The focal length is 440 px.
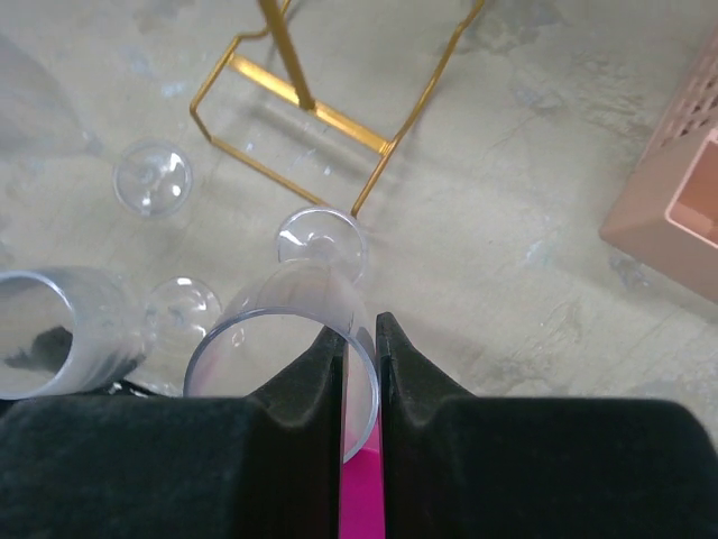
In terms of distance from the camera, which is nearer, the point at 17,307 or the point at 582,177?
the point at 17,307

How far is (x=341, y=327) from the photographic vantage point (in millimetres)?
128

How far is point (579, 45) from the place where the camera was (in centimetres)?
38.3

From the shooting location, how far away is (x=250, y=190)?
38.1cm

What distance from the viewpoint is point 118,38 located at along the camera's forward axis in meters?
0.391

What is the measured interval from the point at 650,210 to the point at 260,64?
1.098 feet

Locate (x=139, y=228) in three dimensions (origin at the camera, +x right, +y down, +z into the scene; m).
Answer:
(-0.197, -0.041, 0.381)

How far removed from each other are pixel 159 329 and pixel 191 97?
20.5 cm

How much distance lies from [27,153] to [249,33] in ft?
0.737

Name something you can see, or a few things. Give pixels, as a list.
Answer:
- wine glass (294, 294)

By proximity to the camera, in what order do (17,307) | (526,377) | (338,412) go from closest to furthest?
(338,412)
(17,307)
(526,377)

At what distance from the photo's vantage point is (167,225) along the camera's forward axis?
381 millimetres

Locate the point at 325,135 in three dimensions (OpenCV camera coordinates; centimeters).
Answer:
(-3.5, -12.2, 38.2)

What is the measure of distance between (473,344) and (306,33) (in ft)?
1.012

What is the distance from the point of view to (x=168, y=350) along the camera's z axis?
374 millimetres

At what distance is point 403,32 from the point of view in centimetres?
38.7

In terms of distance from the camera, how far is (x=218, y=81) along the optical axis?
1.269 feet
